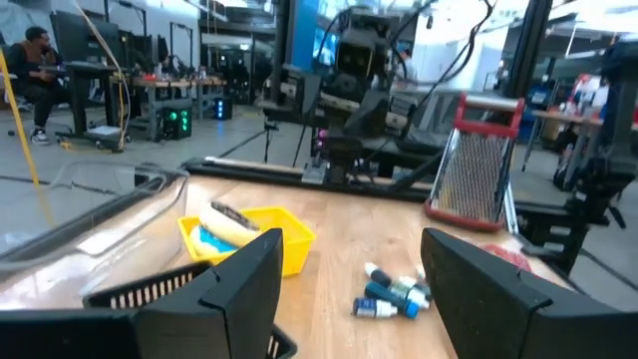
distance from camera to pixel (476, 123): 61.6 centimetres
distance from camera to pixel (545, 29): 65.5 centimetres
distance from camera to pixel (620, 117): 70.5 centimetres
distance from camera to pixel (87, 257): 40.7 centimetres
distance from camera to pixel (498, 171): 61.6 centimetres
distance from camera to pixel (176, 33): 416.9 centimetres
